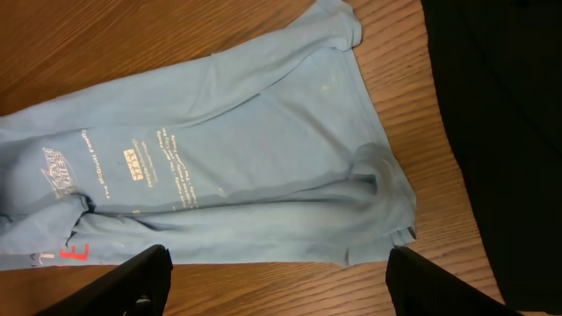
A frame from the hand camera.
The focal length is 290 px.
fingertip distance (the black cloth near (500,104)): 26 centimeters
